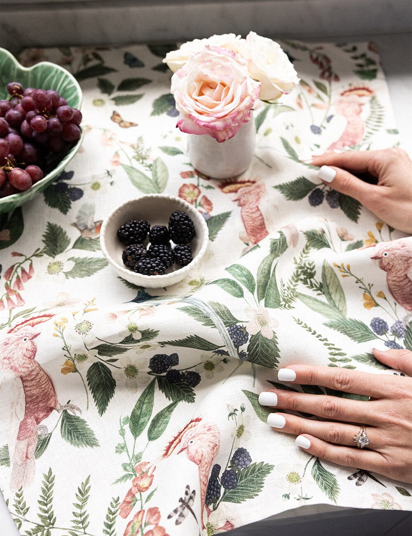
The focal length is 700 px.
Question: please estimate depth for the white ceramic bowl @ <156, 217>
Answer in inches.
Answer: ~25.5 inches.

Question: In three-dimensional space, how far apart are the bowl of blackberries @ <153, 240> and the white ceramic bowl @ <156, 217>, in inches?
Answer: ~1.4 inches.

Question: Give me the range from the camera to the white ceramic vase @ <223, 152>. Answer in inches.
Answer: ~25.4 inches.

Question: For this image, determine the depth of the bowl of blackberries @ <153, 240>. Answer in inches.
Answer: ~24.3 inches.

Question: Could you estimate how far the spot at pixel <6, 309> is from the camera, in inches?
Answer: ~24.0 inches.

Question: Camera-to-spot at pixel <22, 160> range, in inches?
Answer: ~24.6 inches.

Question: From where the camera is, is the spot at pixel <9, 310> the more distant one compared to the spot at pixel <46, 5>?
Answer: No.

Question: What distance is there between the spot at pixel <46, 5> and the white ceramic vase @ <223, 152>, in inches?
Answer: ~10.5 inches.

